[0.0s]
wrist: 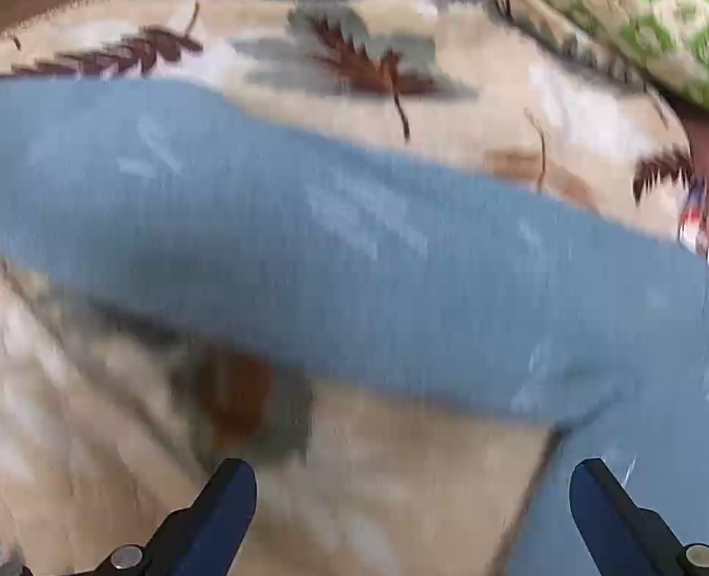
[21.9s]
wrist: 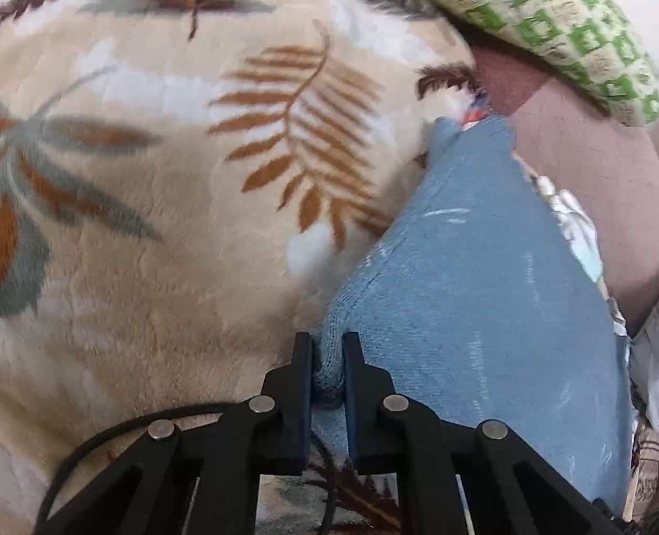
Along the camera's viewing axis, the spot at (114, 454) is 9.1 centimeters out.
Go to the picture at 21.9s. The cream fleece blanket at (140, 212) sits 12.6 centimeters from the camera.
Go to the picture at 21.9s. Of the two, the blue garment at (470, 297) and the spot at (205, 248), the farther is the blue garment at (470, 297).
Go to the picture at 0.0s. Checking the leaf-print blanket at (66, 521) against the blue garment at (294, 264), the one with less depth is the leaf-print blanket.
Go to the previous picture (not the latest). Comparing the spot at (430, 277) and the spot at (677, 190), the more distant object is the spot at (677, 190).
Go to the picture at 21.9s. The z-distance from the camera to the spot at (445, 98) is 29.0 centimeters.
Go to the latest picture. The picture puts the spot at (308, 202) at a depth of 17.1 centimeters.
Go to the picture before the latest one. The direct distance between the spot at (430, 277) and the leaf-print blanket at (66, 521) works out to 17.9 centimeters.
